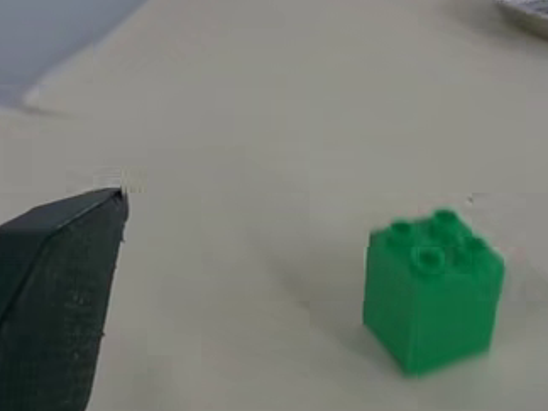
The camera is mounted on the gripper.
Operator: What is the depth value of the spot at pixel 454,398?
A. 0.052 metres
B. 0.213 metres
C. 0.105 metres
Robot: B. 0.213 metres
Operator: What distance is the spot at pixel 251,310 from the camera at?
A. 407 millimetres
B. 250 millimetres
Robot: B. 250 millimetres
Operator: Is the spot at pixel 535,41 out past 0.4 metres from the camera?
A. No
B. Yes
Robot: B. Yes
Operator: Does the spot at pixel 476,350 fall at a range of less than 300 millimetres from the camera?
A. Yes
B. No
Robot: A. Yes
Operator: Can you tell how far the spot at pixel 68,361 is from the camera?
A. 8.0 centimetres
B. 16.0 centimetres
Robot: A. 8.0 centimetres
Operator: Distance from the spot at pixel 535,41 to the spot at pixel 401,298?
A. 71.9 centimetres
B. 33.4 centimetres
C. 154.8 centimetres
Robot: B. 33.4 centimetres
